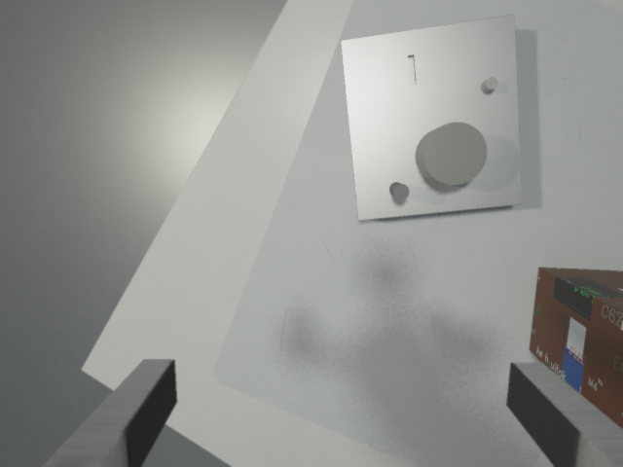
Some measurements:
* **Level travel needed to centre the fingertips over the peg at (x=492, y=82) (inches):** 6
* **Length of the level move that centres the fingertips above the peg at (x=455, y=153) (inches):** 4
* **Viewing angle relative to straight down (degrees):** 11
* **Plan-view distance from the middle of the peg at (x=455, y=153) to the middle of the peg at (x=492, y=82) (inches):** 2
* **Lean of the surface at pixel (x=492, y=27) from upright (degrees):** 90
